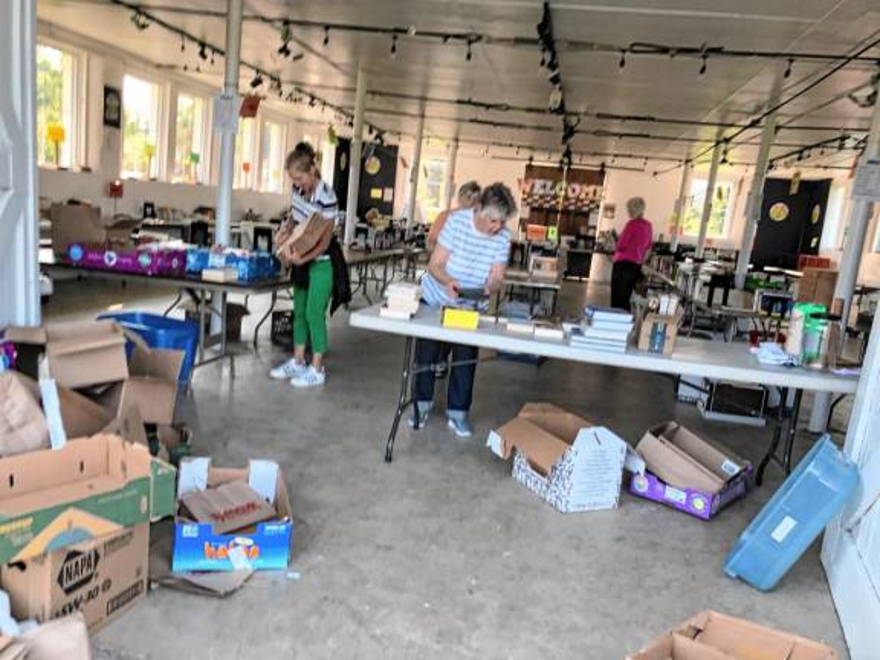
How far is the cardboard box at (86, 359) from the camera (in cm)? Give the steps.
Endpoints: (46, 354), (126, 355)
Actual size: about 30.6 cm
Apparent size = sqrt((126 - 46)^2 + (355 - 354)^2) = 80 px
Focal length: about 700 px
Distance = focal length * actual size / apparent size = 700 * 30.6 / 80 = 267.8 cm
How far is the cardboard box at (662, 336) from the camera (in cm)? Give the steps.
Endpoints: (638, 333), (677, 333)
Actual size: about 18.2 cm
Apparent size = 677 - 638 = 39 px
Distance = focal length * actual size / apparent size = 700 * 18.2 / 39 = 326.7 cm
